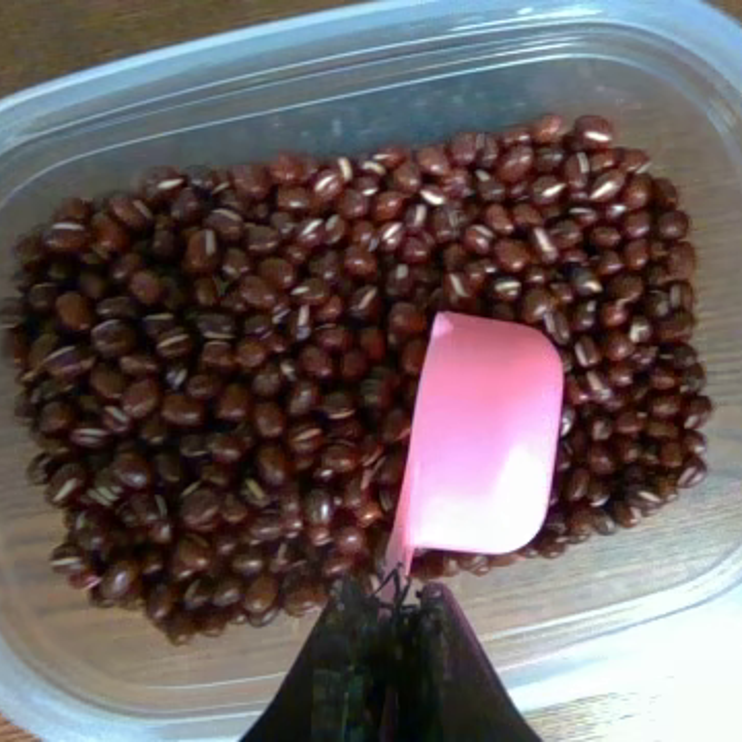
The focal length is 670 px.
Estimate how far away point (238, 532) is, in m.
0.132
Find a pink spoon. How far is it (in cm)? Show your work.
Pixel: (481, 460)
Edges: (462, 551), (506, 323)
Size in the image = √((506 - 462)² + (551 - 323)²) = 232 px
True size ≈ 4.1 cm
Distance = focal length × true size / size in the image = 670 × 4.1 / 232 = 11.8 cm
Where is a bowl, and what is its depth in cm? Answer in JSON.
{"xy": [357, 79], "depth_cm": 11.6}
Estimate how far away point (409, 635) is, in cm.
8.0
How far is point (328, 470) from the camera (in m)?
0.129
